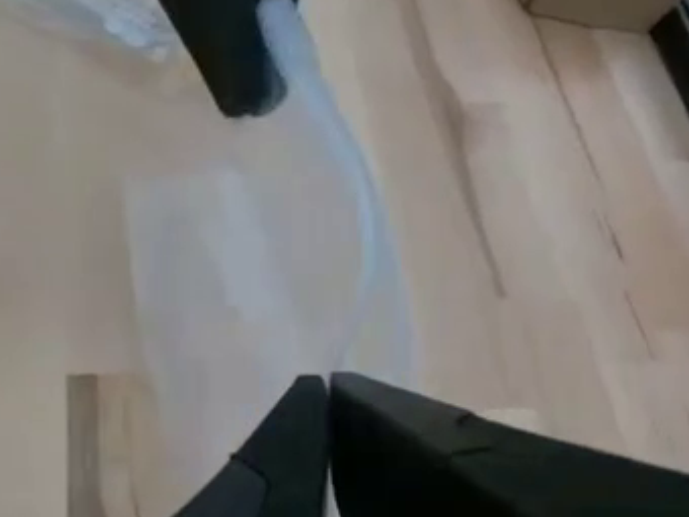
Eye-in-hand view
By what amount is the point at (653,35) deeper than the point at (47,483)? approx. 0.275 m
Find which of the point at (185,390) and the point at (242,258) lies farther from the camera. the point at (242,258)
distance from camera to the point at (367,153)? approx. 0.295 m
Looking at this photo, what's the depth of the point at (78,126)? approx. 0.236 m
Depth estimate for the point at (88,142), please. approx. 0.235 m
